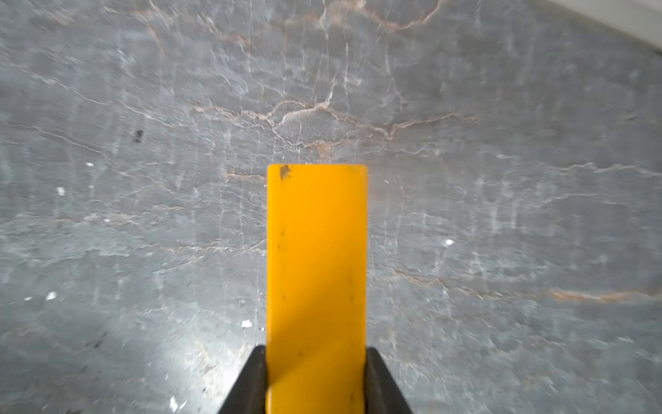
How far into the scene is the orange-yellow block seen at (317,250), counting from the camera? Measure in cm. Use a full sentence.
Measured from the camera, the orange-yellow block seen at (317,250) is 7.7 centimeters away.
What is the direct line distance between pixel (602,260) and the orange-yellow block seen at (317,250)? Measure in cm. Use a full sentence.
Between pixel (602,260) and the orange-yellow block seen at (317,250), the distance is 23.2 centimeters.
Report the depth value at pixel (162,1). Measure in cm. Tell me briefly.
In camera coordinates, pixel (162,1) has a depth of 17.7 centimeters.
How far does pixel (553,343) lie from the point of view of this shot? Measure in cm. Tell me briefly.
The photo places pixel (553,343) at a depth of 21.0 centimeters.
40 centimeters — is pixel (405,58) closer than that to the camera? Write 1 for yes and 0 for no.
1
